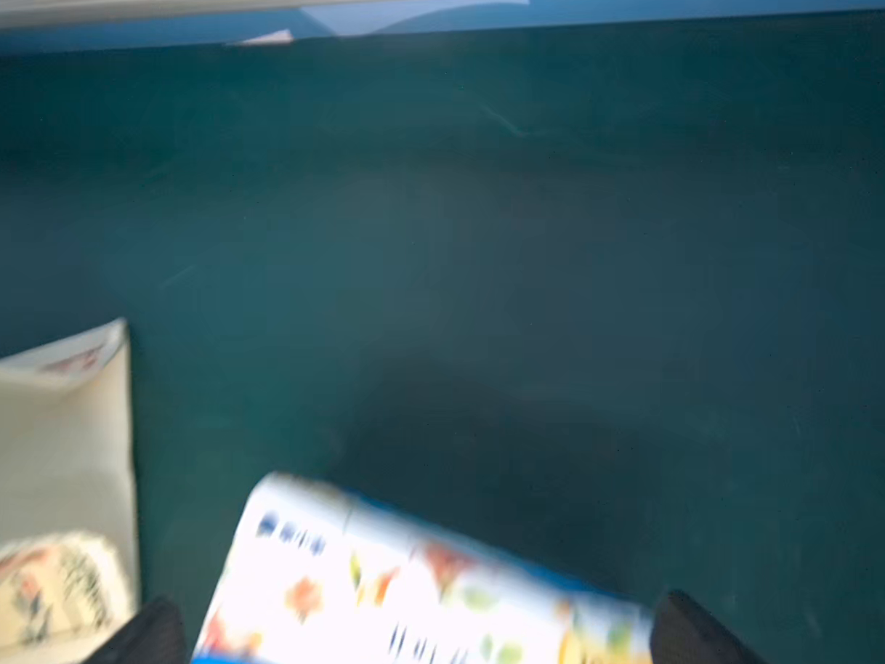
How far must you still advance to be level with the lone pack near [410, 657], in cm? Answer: Along where the gripper points, the separation between its tips and the lone pack near [410, 657] is 2.6 cm.
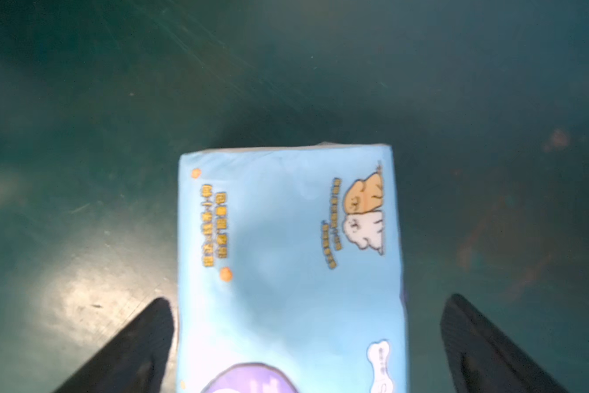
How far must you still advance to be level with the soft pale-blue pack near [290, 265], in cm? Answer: Along where the gripper points, the separation between its tips and the soft pale-blue pack near [290, 265] is 2.4 cm.
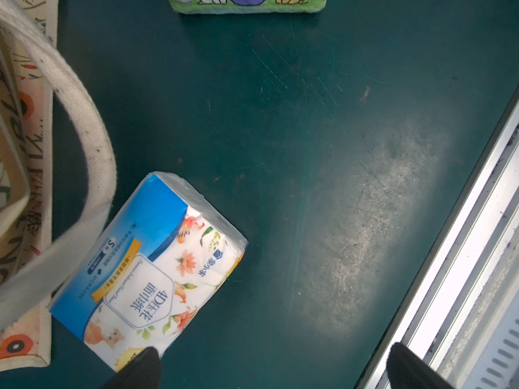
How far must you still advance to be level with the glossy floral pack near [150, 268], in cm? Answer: Along where the gripper points, the separation between its tips and the glossy floral pack near [150, 268] is 6.0 cm.
